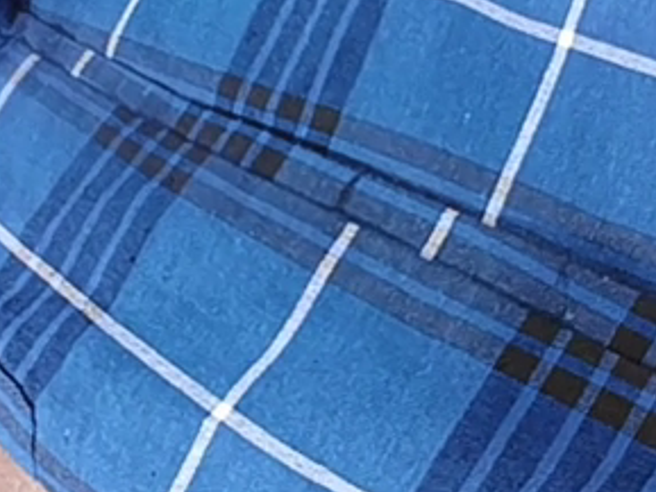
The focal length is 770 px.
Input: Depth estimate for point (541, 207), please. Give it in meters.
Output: 0.161
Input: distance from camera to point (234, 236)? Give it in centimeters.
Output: 18.3
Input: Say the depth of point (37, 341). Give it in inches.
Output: 7.5
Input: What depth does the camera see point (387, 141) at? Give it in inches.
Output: 7.0
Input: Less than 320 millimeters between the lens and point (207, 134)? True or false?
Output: true
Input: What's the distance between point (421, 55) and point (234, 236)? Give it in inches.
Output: 2.4
